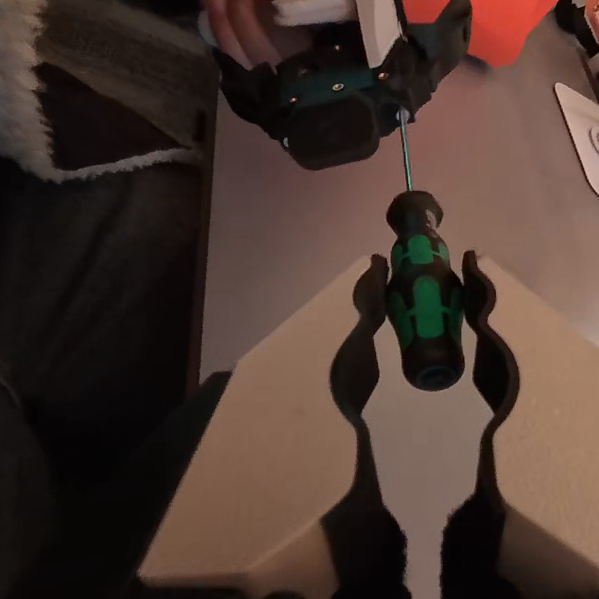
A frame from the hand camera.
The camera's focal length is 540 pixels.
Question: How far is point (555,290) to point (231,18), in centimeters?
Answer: 36.9 cm

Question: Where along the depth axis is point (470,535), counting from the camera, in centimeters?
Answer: 31.9 cm

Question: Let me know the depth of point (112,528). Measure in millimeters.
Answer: 75 mm

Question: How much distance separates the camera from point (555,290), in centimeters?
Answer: 49.6 cm

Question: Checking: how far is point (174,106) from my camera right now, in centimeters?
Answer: 140.3 cm

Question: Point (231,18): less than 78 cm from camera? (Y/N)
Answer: Y

